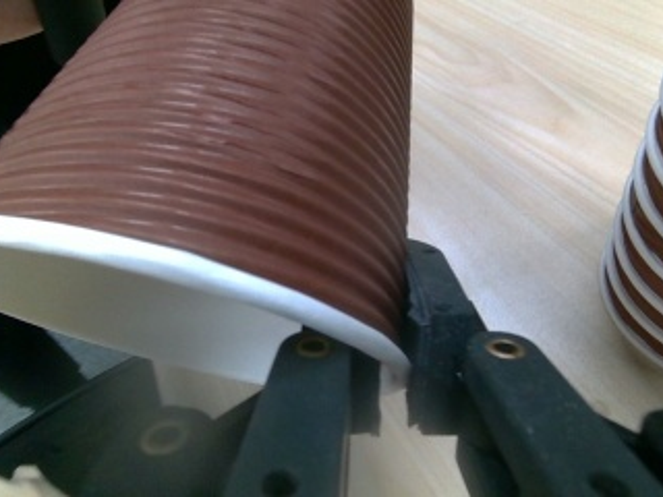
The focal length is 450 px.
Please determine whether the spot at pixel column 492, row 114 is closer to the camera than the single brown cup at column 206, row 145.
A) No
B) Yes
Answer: A
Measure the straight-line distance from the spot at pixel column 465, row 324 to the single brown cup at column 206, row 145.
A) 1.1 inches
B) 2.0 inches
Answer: B
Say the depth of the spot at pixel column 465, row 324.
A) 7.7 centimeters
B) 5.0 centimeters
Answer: A
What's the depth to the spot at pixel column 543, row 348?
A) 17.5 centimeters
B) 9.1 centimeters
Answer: A
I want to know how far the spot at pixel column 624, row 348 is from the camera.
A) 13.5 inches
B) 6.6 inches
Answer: B
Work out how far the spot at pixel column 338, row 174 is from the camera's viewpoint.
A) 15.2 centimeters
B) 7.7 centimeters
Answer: B
